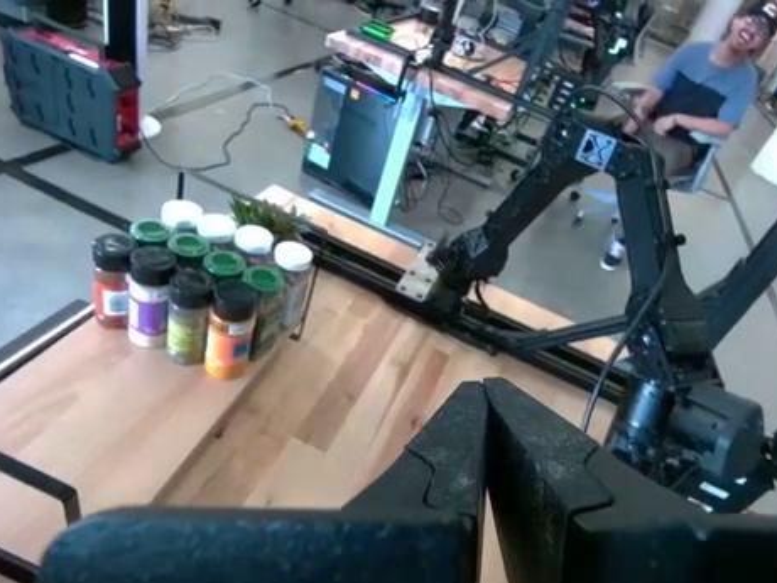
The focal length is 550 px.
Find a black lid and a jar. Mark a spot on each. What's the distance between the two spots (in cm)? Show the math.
Black lid: pixel (149, 259), depth ≈ 56.7 cm
Jar: pixel (232, 296), depth ≈ 56.5 cm
Offset across the image ≈ 9.6 cm
Depth offset = 56.7 - 56.5 = 0.2 cm
Distance = √(offset across the image² + depth offset²) = √(9.6² + 0.2²) = 9.6 cm
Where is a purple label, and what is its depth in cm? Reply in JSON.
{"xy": [146, 311], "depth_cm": 58.7}
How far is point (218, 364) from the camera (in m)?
0.603
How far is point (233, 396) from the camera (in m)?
0.608
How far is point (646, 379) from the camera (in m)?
0.556
